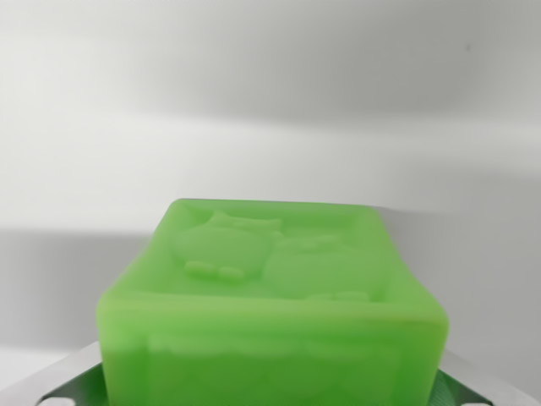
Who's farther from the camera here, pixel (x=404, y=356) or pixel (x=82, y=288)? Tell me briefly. Looks like pixel (x=82, y=288).
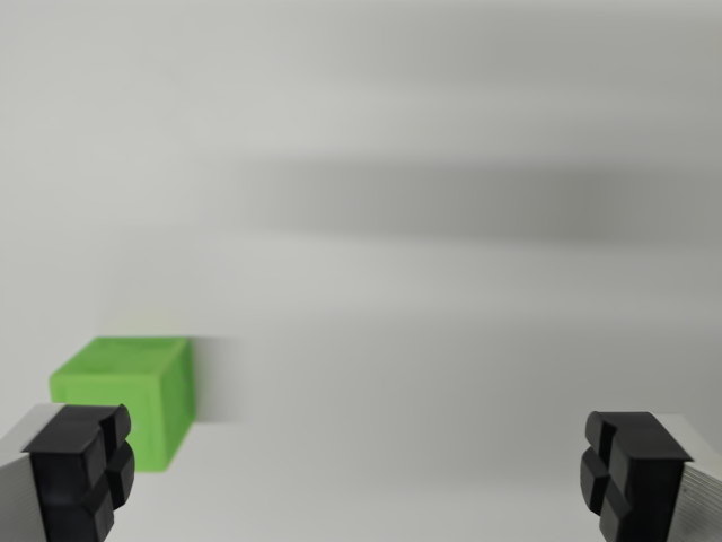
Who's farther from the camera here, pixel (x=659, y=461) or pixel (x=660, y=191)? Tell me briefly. Looks like pixel (x=660, y=191).
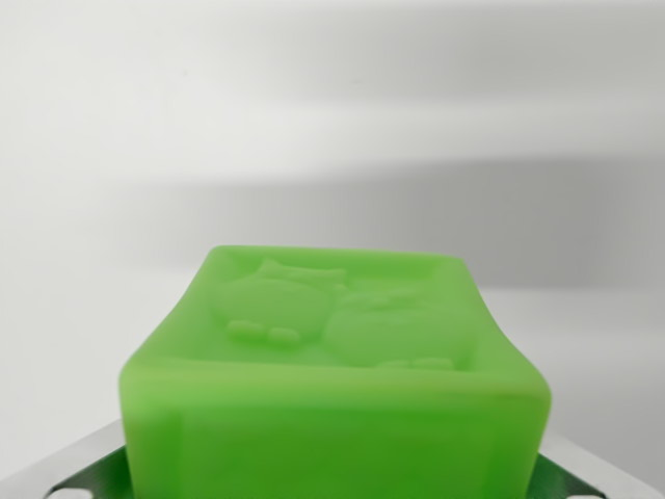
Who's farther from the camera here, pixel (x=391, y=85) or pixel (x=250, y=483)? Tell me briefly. Looks like pixel (x=391, y=85).
